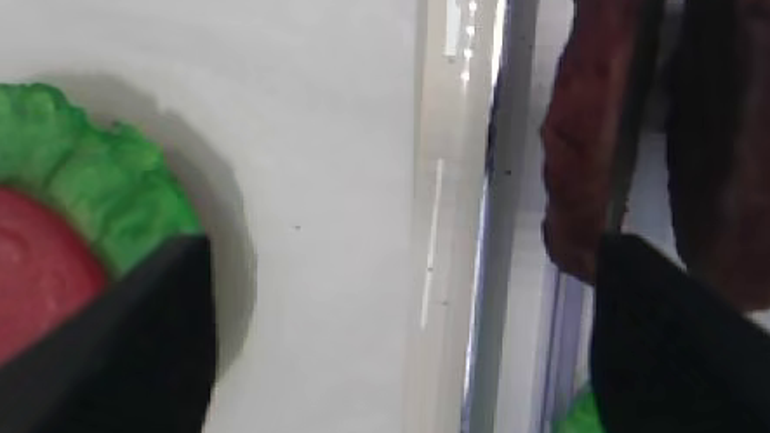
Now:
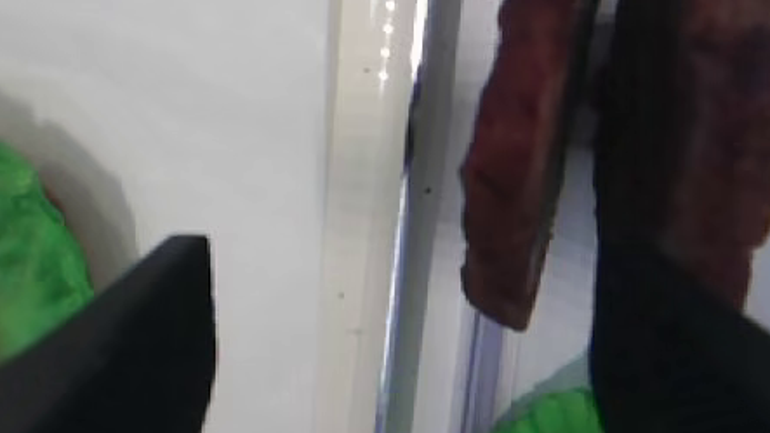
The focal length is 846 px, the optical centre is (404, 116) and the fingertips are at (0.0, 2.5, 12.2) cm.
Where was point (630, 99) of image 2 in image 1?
[696, 76]
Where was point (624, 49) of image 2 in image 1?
[692, 33]
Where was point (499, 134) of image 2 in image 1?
[575, 94]
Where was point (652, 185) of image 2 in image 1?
[717, 143]
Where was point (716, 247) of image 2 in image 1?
out of view
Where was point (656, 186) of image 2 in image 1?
[720, 143]
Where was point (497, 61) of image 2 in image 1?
[572, 31]
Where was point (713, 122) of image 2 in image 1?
[768, 80]
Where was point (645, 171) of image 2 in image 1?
[711, 133]
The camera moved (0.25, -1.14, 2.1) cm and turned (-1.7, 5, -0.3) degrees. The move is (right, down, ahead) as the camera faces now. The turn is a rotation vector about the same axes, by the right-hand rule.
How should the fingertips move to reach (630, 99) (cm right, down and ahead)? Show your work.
Match in image 1: (696, 76)
Lens distortion: small
With the camera's turn undone = (696, 76) rotated by (1.7, -5, 0.3) degrees = (616, 53)
Parallax in y = 53 - 99 = -46 px
Pixels from centre = 53 - 116 = -63 px
Depth = (focal length * move down - pixels from centre * move ahead) / parallax = (846 * (-1.14) - (-63) * 2.1) / (-46) = (-964.44 - (-132.3)) / (-46) = -832.14 / (-46) = 18.1 cm
Right of the camera = (x - centre x) * depth / focal length = (630 - 404) * 18.1 / 846 = 4.8 cm
Down from the camera = (y - centre y) * depth / focal length = (99 - 116) * 18.1 / 846 = -0.4 cm
From the fingertips = (right, down, depth) - fingertips = (4.8, -0.4, 18.1) - (0.0, 2.5, 12.2) = (4.8, -2.9, 5.9) cm
Between the fingers? no
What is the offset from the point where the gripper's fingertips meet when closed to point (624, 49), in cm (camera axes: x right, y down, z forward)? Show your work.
Match in image 1: (692, 33)
Lens distortion: small
With the camera's turn undone = (692, 33) rotated by (1.7, -5, 0.3) degrees = (613, 11)
Parallax in y = 11 - 49 = -38 px
Pixels from centre = 11 - 116 = -105 px
Depth = (focal length * move down - pixels from centre * move ahead) / parallax = (846 * (-1.14) - (-105) * 2.1) / (-38) = (-964.44 - (-220.5)) / (-38) = -743.94 / (-38) = 19.6 cm
Right of the camera = (x - centre x) * depth / focal length = (624 - 404) * 19.6 / 846 = 5.1 cm
Down from the camera = (y - centre y) * depth / focal length = (49 - 116) * 19.6 / 846 = -1.6 cm
From the fingertips = (right, down, depth) - fingertips = (5.1, -1.6, 19.6) - (0.0, 2.5, 12.2) = (5.1, -4.1, 7.4) cm
Between the fingers? no
